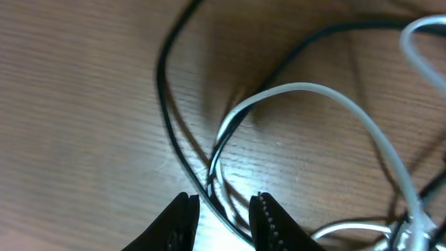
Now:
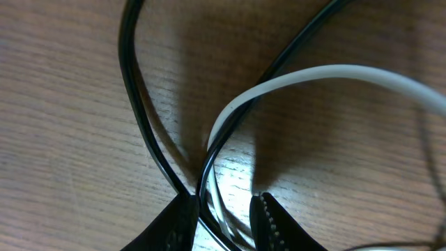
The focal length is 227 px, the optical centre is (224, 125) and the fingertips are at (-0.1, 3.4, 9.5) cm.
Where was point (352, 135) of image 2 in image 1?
[320, 133]
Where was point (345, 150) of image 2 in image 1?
[316, 144]
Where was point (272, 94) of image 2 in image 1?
[262, 103]
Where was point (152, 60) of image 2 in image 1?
[177, 80]
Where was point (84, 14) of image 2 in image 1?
[132, 50]
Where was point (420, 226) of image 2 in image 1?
[376, 204]
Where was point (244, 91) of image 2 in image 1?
[243, 102]
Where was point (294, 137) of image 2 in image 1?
[279, 135]
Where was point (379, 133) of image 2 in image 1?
[339, 131]
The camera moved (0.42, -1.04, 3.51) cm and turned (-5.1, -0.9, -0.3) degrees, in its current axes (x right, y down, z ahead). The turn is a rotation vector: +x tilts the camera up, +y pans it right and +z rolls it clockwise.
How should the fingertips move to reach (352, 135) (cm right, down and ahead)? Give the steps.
Same point in image 1: (320, 133)
Lens distortion: small
Corrected for the turn = (320, 133) rotated by (5.1, 0.9, 0.3) degrees = (324, 113)
Disparity in x = 324 - 352 = -28 px
Pixels from centre = 324 - 224 = 100 px
Depth = (focal length * move right - pixels from centre * move ahead) / disparity = (227 * 0.42 - 100 * 3.51) / (-28) = (95.34 - 351) / (-28) = -255.66 / (-28) = 9.1 cm
Right of the camera = (x - centre x) * depth / focal length = (352 - 224) * 9.1 / 227 = 5.1 cm
Down from the camera = (y - centre y) * depth / focal length = (135 - 125) * 9.1 / 227 = 0.4 cm
From the fingertips = (right, down, depth) - fingertips = (5.1, 0.4, 9.1) - (-0.1, 3.4, 9.5) = (5.2, -3.0, -0.4) cm
Between the fingers? no
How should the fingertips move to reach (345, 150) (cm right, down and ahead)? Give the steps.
Same point in image 1: (316, 144)
Lens distortion: small
Corrected for the turn = (316, 144) rotated by (5.1, 0.9, 0.3) degrees = (320, 124)
Disparity in y = 124 - 150 = -26 px
Pixels from centre = 124 - 125 = -1 px
Depth = (focal length * move down - pixels from centre * move ahead) / disparity = (227 * (-1.04) - (-1) * 3.51) / (-26) = (-236.08 - (-3.51)) / (-26) = -232.57 / (-26) = 8.9 cm
Right of the camera = (x - centre x) * depth / focal length = (345 - 224) * 8.9 / 227 = 4.7 cm
Down from the camera = (y - centre y) * depth / focal length = (150 - 125) * 8.9 / 227 = 1.0 cm
From the fingertips = (right, down, depth) - fingertips = (4.7, 1.0, 8.9) - (-0.1, 3.4, 9.5) = (4.8, -2.4, -0.6) cm
Between the fingers? no
